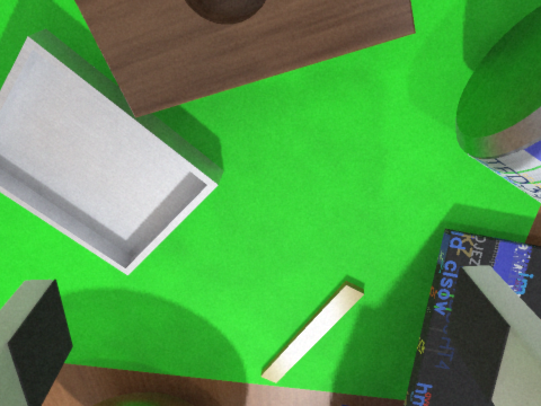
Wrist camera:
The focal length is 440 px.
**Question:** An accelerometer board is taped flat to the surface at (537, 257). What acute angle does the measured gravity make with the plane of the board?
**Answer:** 62 deg

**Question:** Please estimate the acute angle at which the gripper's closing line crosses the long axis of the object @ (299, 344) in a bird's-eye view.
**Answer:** 61 deg

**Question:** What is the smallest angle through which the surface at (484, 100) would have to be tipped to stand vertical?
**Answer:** 0 deg

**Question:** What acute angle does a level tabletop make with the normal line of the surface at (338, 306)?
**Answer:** 90 deg

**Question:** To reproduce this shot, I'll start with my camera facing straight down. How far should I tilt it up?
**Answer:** 34 deg

